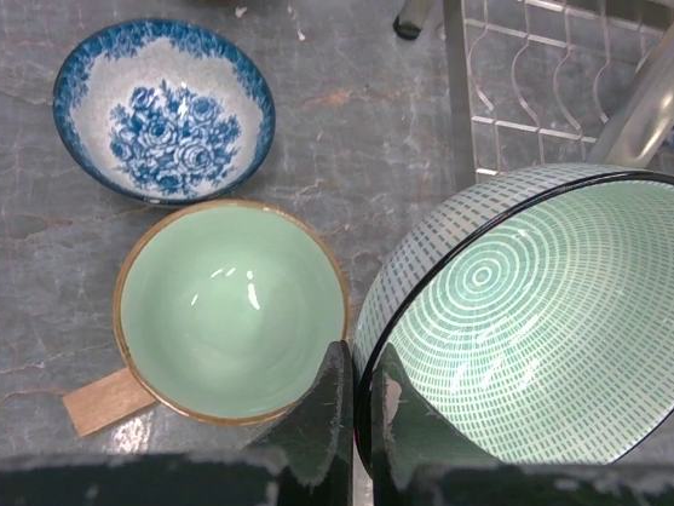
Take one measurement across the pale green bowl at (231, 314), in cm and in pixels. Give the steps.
Physical span ≈ 11.8 cm
Edge pixels: (166, 405), (287, 214)
Span in the image = √((287 - 166)² + (405 - 214)²) = 226 px
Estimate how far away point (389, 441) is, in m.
0.08
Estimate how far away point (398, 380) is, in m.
0.11
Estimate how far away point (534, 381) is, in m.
0.18
